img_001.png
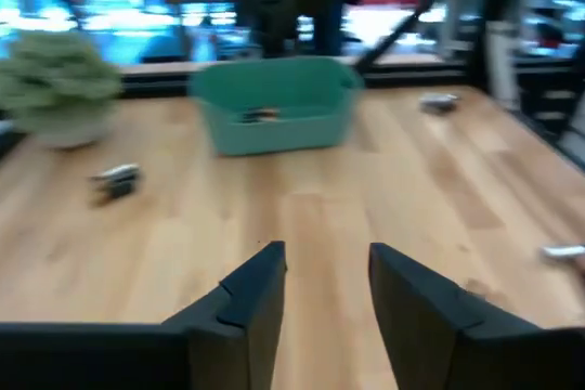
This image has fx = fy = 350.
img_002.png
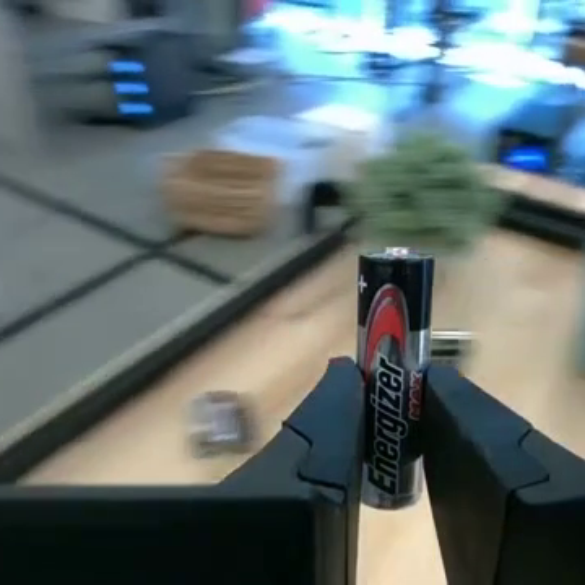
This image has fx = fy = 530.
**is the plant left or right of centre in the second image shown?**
right

